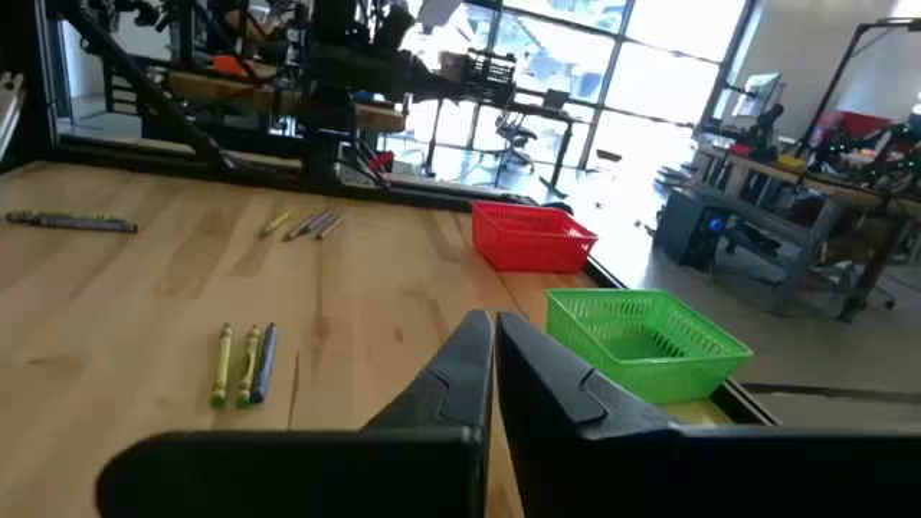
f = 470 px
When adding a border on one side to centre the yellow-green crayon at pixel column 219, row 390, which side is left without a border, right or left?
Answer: Right
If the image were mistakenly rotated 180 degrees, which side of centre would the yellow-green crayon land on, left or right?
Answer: Right
